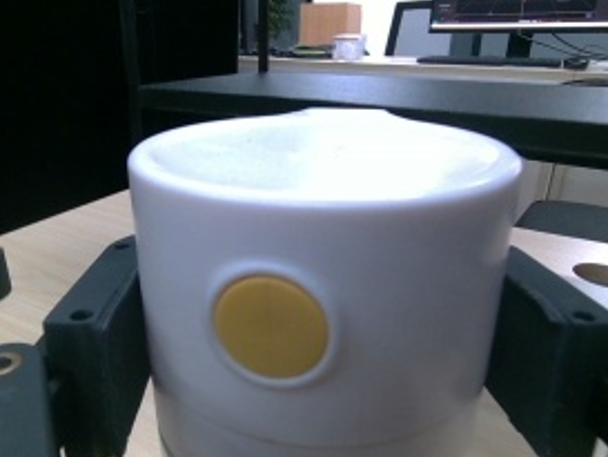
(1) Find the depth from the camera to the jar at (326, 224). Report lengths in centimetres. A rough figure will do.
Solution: approximately 5 centimetres
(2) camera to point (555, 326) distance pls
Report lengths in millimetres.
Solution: approximately 72 millimetres
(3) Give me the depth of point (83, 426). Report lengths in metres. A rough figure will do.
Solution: approximately 0.07 metres
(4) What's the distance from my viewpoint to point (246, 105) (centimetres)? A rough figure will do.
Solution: approximately 39 centimetres
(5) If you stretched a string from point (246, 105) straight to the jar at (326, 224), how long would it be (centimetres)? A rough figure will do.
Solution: approximately 35 centimetres
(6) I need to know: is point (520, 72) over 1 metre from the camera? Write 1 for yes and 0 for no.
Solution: 1
